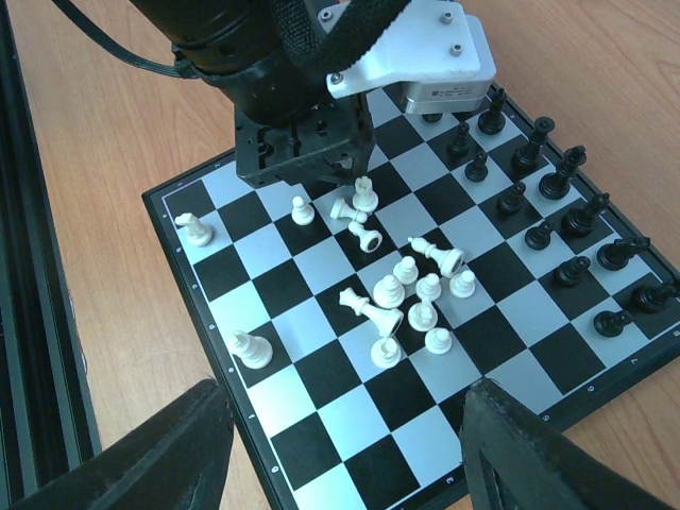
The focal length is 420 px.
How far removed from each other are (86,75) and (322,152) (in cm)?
32.9

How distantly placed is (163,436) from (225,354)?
0.206m

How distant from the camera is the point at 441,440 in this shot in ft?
0.766

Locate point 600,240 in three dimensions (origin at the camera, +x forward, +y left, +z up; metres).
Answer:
(0.270, -0.170, 0.009)

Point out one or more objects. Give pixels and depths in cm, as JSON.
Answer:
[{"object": "board", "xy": [351, 414], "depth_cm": 24.3}]

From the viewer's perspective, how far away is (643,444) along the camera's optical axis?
23.8 cm

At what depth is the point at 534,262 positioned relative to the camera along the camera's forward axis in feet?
0.878

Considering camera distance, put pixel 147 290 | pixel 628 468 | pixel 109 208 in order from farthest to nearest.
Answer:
pixel 109 208, pixel 147 290, pixel 628 468

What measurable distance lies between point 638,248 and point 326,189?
19.8 cm

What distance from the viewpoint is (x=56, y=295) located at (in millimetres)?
310

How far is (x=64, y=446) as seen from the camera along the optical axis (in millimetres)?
270

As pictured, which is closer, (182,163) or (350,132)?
(350,132)

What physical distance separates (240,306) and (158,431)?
0.693 feet

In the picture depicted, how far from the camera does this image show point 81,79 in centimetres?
39.1

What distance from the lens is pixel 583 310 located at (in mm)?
254

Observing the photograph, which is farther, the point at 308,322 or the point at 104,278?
the point at 104,278

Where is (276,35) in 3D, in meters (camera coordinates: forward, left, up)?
(0.164, 0.025, 0.087)

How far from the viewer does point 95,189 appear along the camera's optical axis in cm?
34.1
